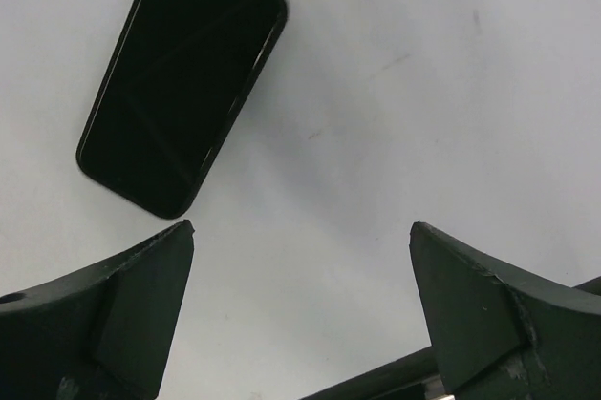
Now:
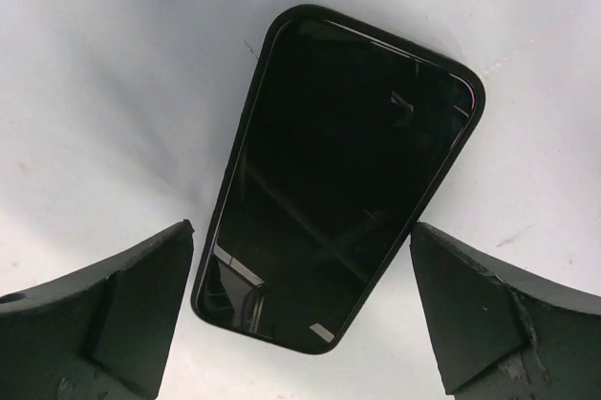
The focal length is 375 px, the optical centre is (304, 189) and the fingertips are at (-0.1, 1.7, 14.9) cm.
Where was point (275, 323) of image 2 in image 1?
[139, 182]
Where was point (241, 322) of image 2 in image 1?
[113, 179]
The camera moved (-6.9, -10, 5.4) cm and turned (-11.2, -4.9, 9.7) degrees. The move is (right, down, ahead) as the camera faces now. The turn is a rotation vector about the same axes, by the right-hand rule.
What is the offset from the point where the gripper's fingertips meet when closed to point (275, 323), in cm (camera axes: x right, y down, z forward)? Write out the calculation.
Same point in image 1: (139, 182)
Lens distortion: small
With the camera's turn undone = (139, 182) rotated by (11.2, 4.9, -9.7) degrees = (169, 134)
Parallax in y = 134 - 323 = -189 px
Pixels from centre = 134 - 189 = -55 px
Depth = (focal length * move down - pixels from centre * move ahead) / parallax = (375 * (-10) - (-55) * 5.4) / (-189) = (-3750 - (-297)) / (-189) = -3453 / (-189) = 18.3 cm
Right of the camera = (x - centre x) * depth / focal length = (275 - 304) * 18.3 / 375 = -1.4 cm
Down from the camera = (y - centre y) * depth / focal length = (323 - 189) * 18.3 / 375 = 6.5 cm
Offset = (right, down, depth) - fingertips = (-1.4, 6.5, 18.3) - (-0.1, 1.7, 14.9) = (-1.3, 4.8, 3.4) cm
Would the fingertips close on that exact spot? no
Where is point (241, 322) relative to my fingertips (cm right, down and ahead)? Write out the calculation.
Same point in image 1: (113, 179)
Lens distortion: small
With the camera's turn undone = (113, 179) rotated by (11.2, 4.9, -9.7) degrees = (144, 136)
Parallax in y = 136 - 322 = -186 px
Pixels from centre = 136 - 189 = -53 px
Depth = (focal length * move down - pixels from centre * move ahead) / parallax = (375 * (-10) - (-53) * 5.4) / (-186) = (-3750 - (-286.2)) / (-186) = -3463.8 / (-186) = 18.6 cm
Right of the camera = (x - centre x) * depth / focal length = (241 - 304) * 18.6 / 375 = -3.1 cm
Down from the camera = (y - centre y) * depth / focal length = (322 - 189) * 18.6 / 375 = 6.6 cm
Offset = (right, down, depth) - fingertips = (-3.1, 6.6, 18.6) - (-0.1, 1.7, 14.9) = (-3.0, 4.9, 3.7) cm
Would the fingertips close on that exact spot? no
